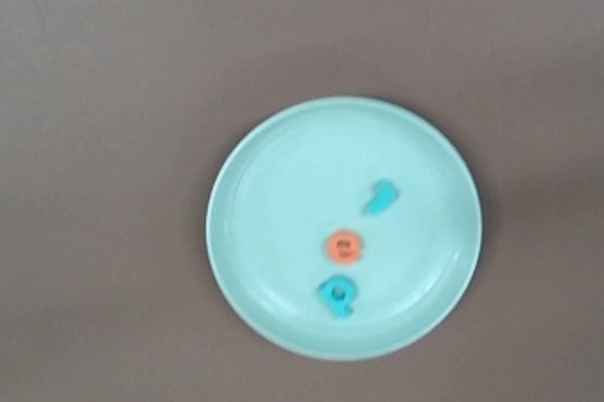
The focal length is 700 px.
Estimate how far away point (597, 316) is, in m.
0.545
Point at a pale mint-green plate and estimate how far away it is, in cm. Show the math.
Position in the image: (334, 164)
Endpoints: (207, 228), (481, 228)
Apparent size = 481 - 207 = 274 px
Actual size ≈ 19.8 cm
Depth = focal length · actual size / apparent size = 700 · 19.8 / 274 = 50.6 cm
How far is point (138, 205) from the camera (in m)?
0.516
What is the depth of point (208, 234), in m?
0.498
